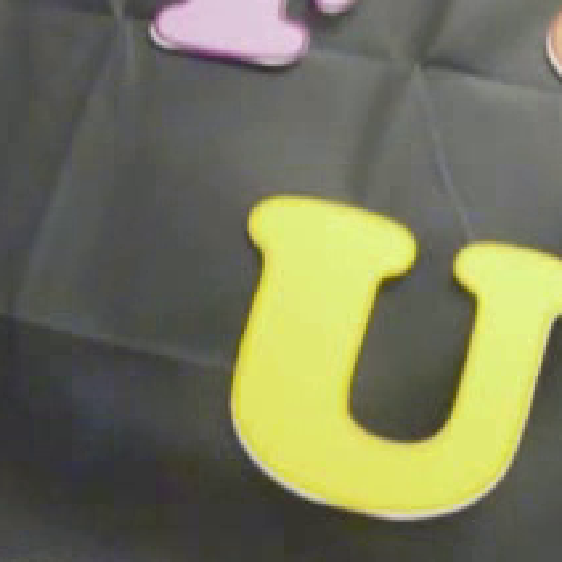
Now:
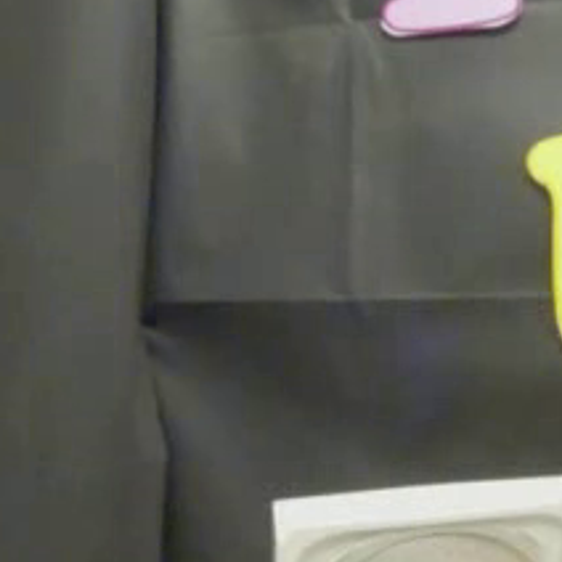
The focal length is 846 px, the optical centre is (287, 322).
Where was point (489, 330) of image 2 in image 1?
[152, 389]
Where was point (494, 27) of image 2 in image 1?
[267, 65]
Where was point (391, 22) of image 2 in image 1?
[160, 29]
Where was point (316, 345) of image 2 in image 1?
out of view
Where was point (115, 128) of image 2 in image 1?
out of view
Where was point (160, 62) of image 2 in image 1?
out of view
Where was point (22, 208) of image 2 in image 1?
out of view
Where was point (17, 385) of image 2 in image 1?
out of view
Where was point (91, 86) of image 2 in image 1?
out of view
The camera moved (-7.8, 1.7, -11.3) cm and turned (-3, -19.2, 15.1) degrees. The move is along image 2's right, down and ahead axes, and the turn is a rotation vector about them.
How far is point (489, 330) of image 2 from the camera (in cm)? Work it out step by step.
Same point in image 1: (152, 389)
Lens distortion: too large to triangulate
Depth ≈ 103.9 cm
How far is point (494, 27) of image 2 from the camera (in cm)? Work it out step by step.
Same point in image 1: (267, 65)
Lens distortion: too large to triangulate
Depth ≈ 104.8 cm
